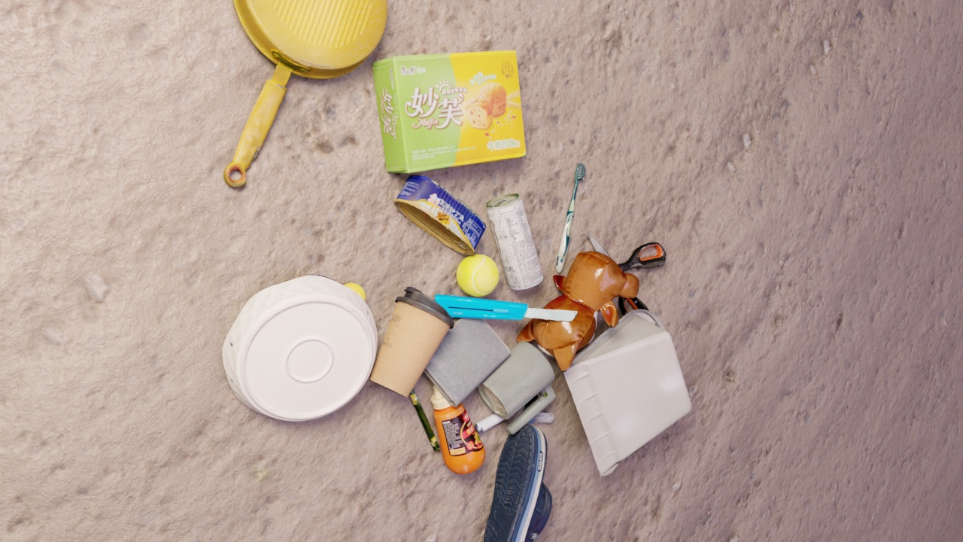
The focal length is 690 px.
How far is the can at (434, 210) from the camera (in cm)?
100.8
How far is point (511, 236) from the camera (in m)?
1.065
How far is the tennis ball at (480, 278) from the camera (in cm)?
105.8
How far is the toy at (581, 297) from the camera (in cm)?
113.4
